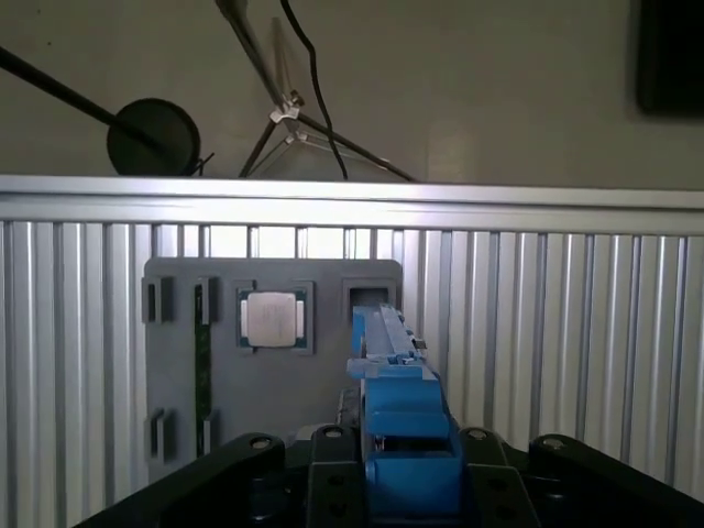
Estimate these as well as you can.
The surface at x=283, y=320 is how far from the camera?
33.8 cm
Identify whichever of the surface at x=199, y=41 and the surface at x=598, y=205 lies farther from the camera.
the surface at x=199, y=41
Check if the surface at x=527, y=131 is closer to camera than the surface at x=303, y=197.
no
